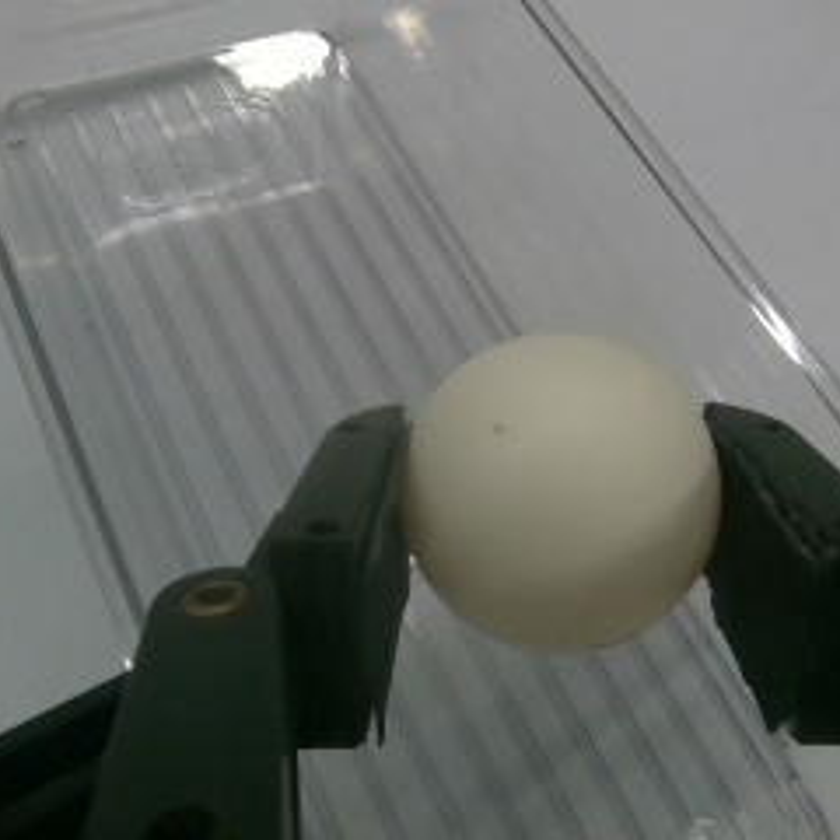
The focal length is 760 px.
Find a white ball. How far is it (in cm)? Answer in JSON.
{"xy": [558, 484], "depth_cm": 8.1}
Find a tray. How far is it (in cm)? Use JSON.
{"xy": [302, 194], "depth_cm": 20.1}
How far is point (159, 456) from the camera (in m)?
0.17
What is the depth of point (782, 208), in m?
0.23
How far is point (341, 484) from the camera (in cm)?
8.4
